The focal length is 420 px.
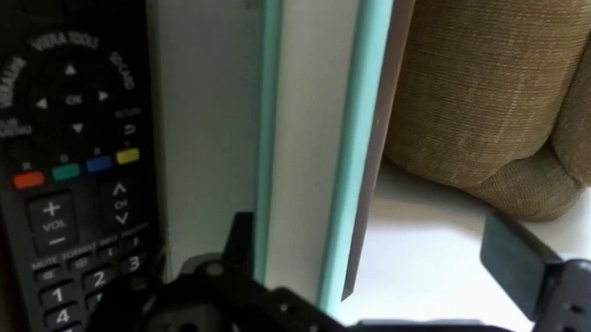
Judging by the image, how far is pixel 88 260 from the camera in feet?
0.500

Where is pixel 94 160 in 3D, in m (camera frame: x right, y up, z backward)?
(-0.068, 0.002, -0.140)

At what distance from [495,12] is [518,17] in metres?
0.022

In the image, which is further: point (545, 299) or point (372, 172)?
point (372, 172)

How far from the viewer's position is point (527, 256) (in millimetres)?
131

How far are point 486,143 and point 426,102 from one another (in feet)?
0.273

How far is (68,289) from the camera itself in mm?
150

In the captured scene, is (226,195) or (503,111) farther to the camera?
(503,111)

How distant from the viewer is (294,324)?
0.085 metres

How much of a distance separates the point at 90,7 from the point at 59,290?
0.321ft

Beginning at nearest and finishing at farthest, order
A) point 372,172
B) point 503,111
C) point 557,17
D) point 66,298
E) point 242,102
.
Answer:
point 66,298, point 242,102, point 372,172, point 557,17, point 503,111

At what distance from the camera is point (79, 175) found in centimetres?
13.9

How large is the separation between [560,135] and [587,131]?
0.126 feet

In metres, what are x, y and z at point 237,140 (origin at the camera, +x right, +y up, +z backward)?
(-0.029, 0.013, -0.211)

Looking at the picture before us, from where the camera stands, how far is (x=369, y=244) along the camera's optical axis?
49.1 centimetres

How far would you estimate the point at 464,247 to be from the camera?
0.504 m

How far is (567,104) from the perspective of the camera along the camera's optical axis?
0.485 metres

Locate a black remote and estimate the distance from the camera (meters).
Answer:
[72,173], 0.137 meters
